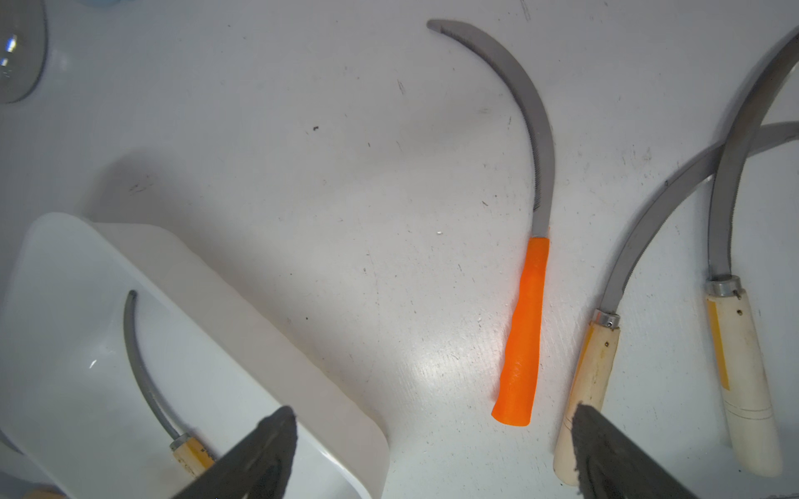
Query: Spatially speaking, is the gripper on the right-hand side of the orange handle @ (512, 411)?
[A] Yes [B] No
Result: [B] No
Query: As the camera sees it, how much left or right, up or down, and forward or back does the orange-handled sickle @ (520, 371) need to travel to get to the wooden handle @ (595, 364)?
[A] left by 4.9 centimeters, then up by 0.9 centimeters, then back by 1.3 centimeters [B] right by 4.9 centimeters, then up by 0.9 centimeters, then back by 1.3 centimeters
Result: [B] right by 4.9 centimeters, then up by 0.9 centimeters, then back by 1.3 centimeters
